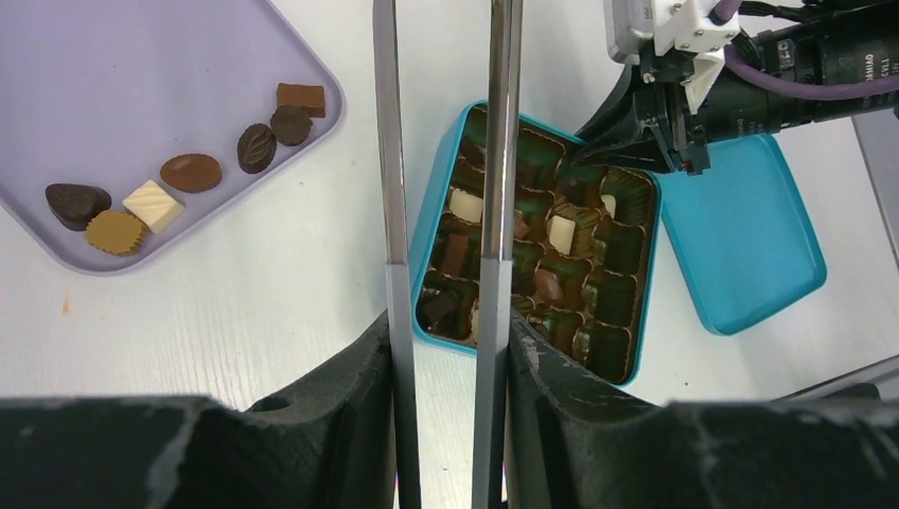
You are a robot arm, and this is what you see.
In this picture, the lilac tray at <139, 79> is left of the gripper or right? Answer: left
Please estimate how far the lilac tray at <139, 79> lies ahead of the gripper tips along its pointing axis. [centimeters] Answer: 21.9
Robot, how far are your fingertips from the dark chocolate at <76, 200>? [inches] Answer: 10.7
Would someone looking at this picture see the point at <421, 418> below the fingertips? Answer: yes
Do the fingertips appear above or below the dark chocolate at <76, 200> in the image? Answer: below
